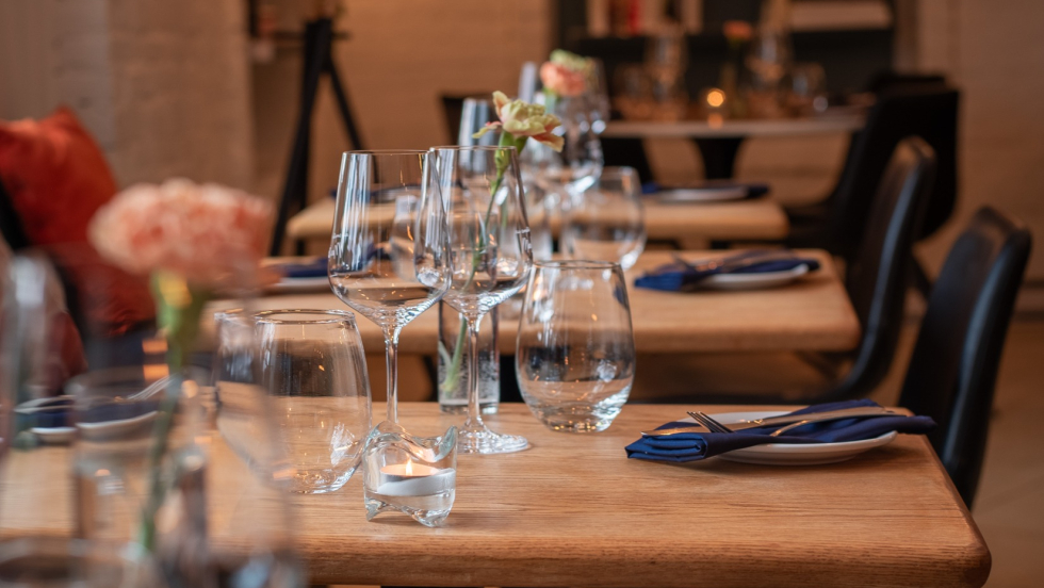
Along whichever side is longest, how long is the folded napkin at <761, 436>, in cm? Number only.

21.5

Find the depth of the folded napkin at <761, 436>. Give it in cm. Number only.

117.8

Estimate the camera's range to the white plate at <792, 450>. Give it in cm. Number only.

117.8

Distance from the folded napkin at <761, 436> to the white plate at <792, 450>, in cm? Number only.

2.3

